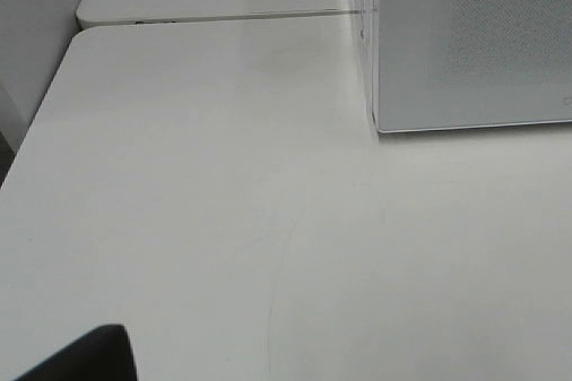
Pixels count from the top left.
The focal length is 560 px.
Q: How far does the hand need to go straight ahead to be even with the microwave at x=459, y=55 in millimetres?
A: 385 mm.
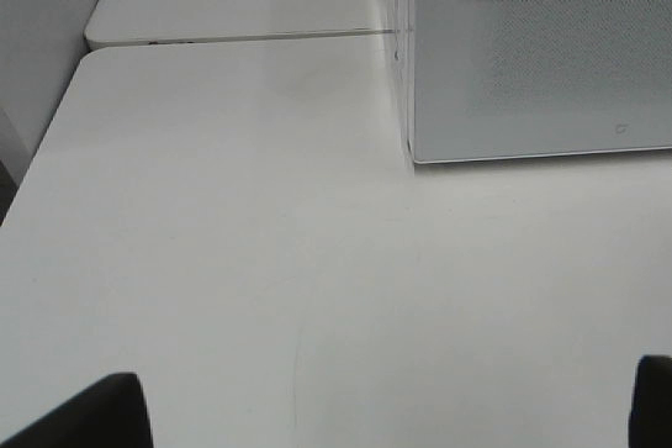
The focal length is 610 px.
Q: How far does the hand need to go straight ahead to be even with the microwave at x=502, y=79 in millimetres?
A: 385 mm.
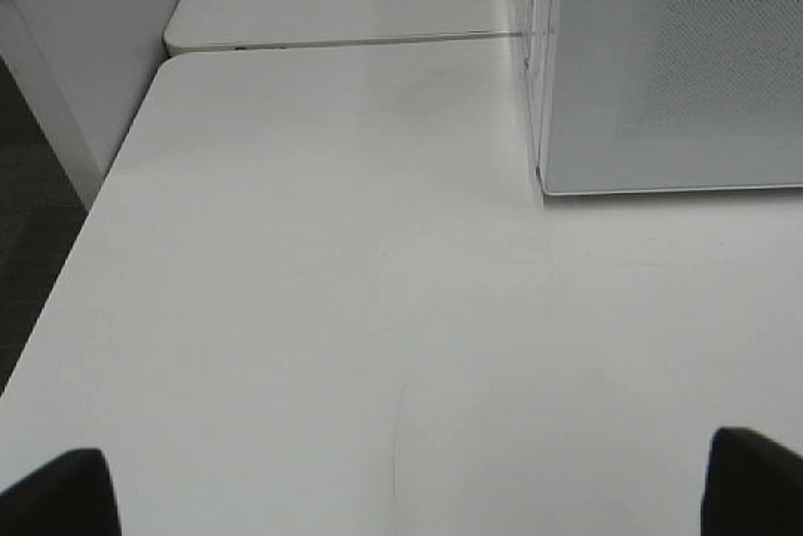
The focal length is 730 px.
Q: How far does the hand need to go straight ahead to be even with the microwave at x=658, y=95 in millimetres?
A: 379 mm.
